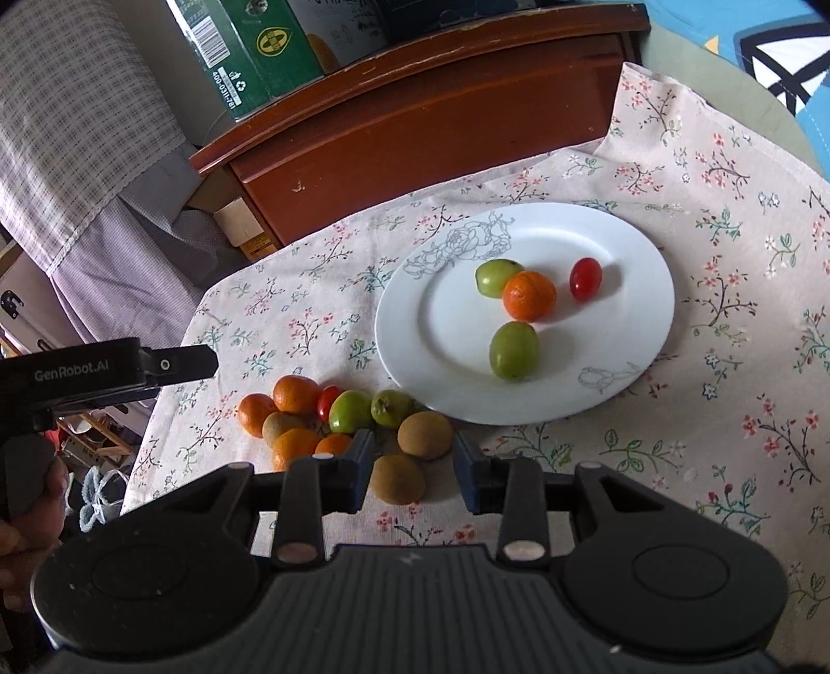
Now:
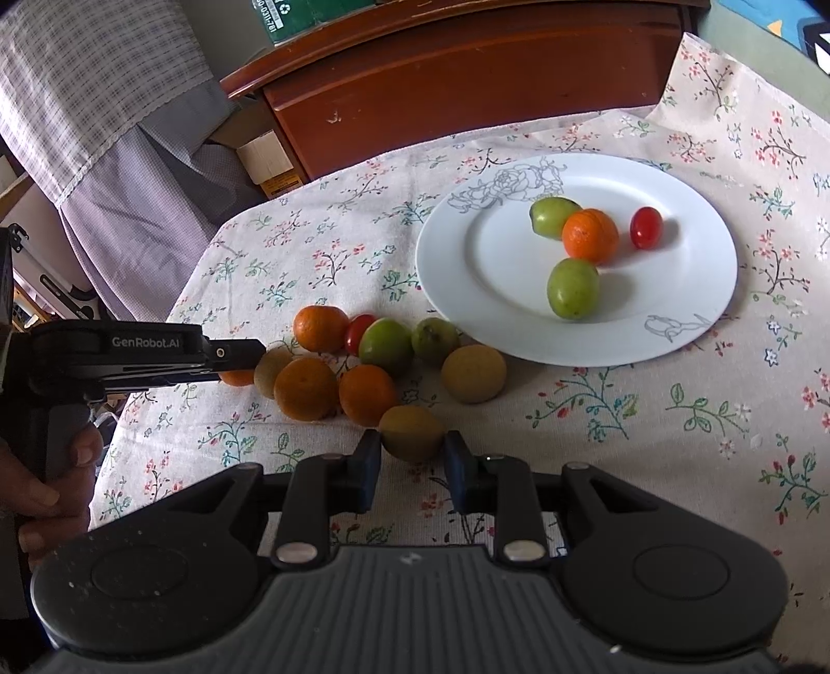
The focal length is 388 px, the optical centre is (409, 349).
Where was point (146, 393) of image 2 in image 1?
[150, 457]
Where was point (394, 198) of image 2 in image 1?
[358, 263]
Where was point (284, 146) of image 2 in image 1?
[256, 216]
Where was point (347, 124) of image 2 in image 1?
[311, 191]
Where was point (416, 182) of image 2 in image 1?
[377, 245]
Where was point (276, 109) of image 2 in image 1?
[245, 182]
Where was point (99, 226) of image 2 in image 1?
[91, 294]
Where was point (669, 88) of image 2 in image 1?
[615, 120]
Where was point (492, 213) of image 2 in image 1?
[444, 276]
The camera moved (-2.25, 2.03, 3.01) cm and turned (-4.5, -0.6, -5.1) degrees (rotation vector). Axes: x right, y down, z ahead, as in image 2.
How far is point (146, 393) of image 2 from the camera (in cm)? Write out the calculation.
In image 1: (150, 457)
Lens distortion: too large to triangulate
Depth ≈ 28.0 cm
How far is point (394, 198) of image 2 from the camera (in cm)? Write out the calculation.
In image 1: (358, 263)
Lens distortion: too large to triangulate
Depth ≈ 32.8 cm
